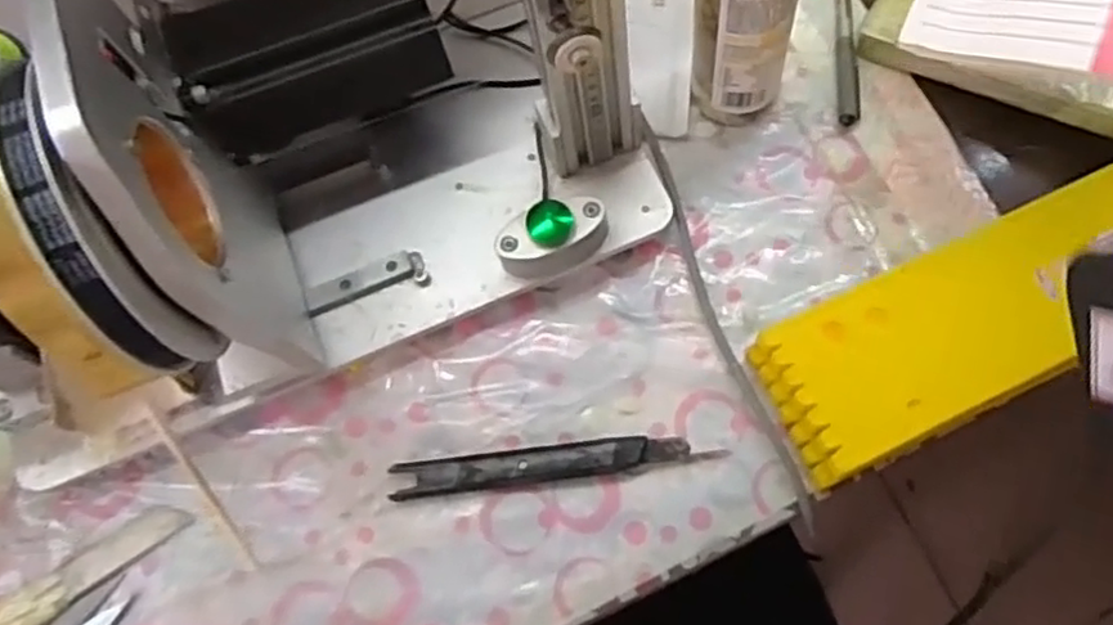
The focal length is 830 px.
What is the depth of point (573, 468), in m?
0.411
